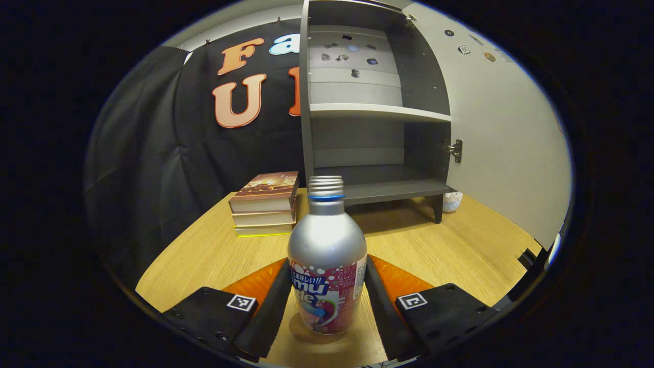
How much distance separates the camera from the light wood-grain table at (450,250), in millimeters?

around 280 millimeters

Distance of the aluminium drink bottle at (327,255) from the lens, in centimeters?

around 9.6 centimeters

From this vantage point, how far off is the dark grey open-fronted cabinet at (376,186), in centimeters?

around 37.9 centimeters

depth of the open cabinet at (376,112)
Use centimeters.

around 30.5 centimeters

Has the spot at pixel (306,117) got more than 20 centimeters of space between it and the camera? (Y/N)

Y

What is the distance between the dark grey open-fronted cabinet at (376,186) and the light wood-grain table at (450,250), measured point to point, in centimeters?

around 27.1 centimeters

